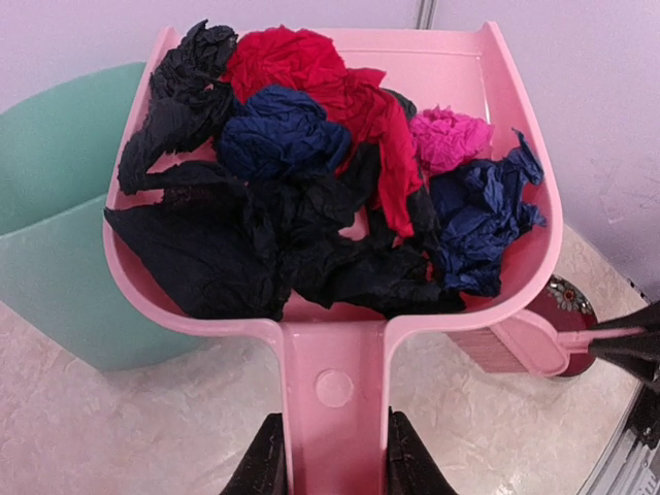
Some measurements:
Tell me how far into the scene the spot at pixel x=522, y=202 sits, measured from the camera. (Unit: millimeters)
101 mm or so.

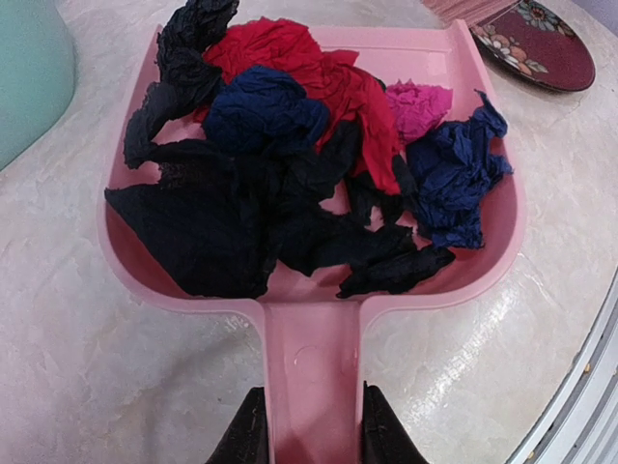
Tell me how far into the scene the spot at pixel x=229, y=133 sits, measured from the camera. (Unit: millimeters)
101 mm or so.

